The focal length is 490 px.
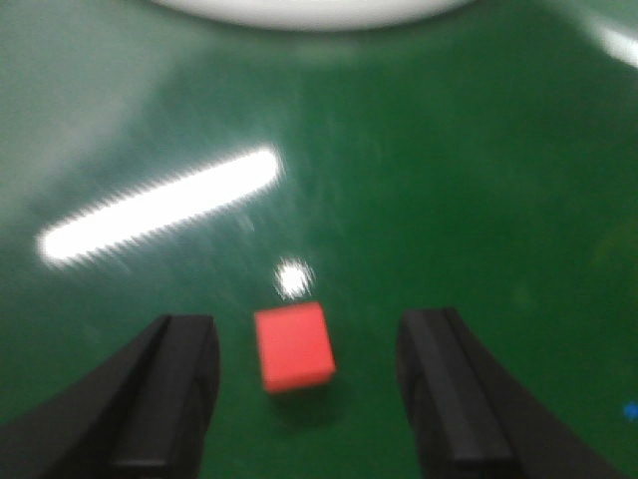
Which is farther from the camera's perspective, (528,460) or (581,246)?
(581,246)

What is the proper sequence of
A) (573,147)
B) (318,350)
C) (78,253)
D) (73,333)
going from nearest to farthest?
1. (318,350)
2. (73,333)
3. (78,253)
4. (573,147)

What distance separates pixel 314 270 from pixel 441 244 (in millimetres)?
89

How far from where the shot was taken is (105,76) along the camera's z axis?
15.19 inches

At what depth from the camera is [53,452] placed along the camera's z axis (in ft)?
0.209

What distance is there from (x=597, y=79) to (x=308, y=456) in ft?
1.266

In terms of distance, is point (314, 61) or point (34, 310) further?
point (314, 61)

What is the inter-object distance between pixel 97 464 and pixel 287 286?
9.53 inches

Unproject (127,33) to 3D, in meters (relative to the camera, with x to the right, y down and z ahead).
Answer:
(-0.149, -0.154, 0.411)

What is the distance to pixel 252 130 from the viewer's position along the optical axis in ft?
1.216

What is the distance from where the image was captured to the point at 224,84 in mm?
391

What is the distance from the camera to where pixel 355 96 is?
1.295ft

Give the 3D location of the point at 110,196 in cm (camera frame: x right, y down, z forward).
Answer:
(-13.3, -1.6, 33.4)

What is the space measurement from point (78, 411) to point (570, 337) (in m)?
0.310

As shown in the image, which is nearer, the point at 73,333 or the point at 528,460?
the point at 528,460

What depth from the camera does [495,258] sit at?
33.3 centimetres

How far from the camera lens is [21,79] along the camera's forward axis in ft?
1.241

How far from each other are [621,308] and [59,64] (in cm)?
44.1

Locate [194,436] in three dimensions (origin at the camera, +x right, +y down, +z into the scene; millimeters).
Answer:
(-21, 41, 93)

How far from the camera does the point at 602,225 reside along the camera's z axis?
0.353 meters

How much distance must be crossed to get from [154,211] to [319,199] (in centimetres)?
11.3

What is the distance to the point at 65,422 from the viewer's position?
0.235 ft

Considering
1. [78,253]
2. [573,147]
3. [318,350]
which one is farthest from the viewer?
[573,147]
